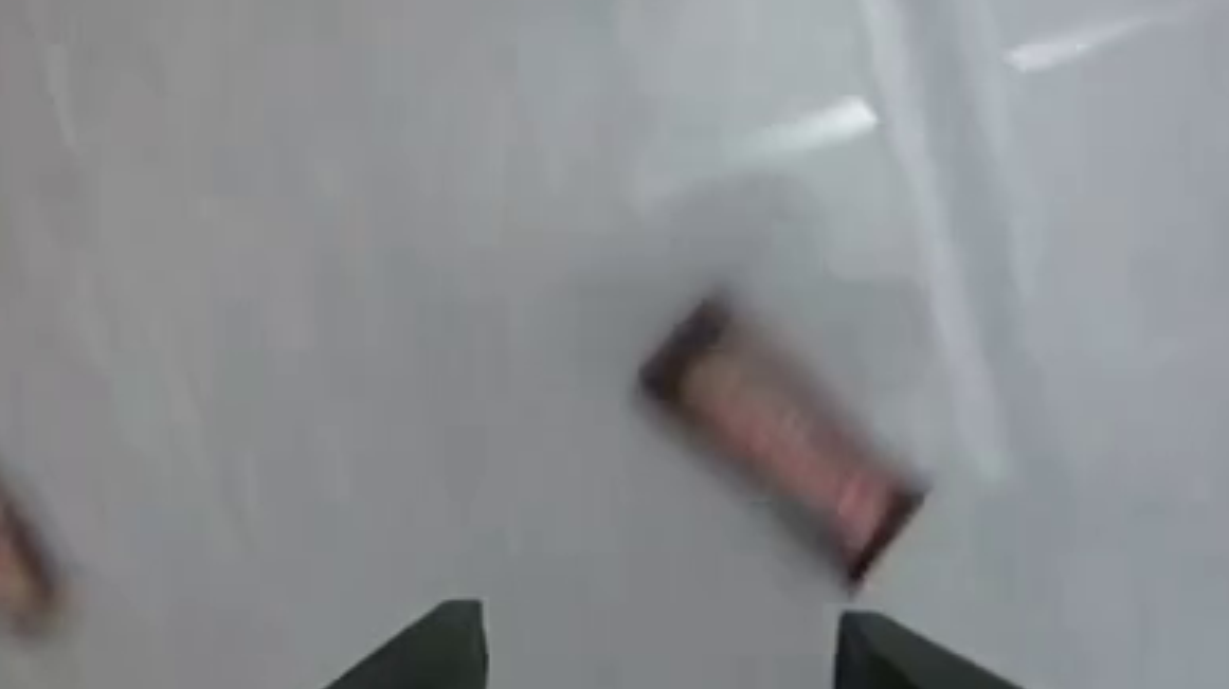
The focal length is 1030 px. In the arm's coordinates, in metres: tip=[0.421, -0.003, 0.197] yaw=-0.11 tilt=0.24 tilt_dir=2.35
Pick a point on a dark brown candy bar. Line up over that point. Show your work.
Dark brown candy bar: at (747, 404)
Spot straight below the gripper: (736, 404)
Error right in the image: about 0.003 m
Error up in the image: about -0.001 m
Image right, in the arm's axes = (cos(yaw), sin(yaw)) = (cos(-0.11), sin(-0.11)) = (0.994, -0.110)
Image up, in the arm's axes = (-sin(yaw), cos(yaw)) = (0.110, 0.994)
Move = error right * image right + error up * image up = 0.003 * (0.994, -0.110) + (-0.001) * (0.110, 0.994) = (0.003, -0.001) m
Target = tip + move = (0.421, -0.003) + (0.003, -0.001) = (0.424, -0.004) m
Length of the move = sqrt(0.003^2 + (-0.001)^2) = 0.003 m
Already lined up (within 0.02 m)? 0.003 < 0.02, so yes
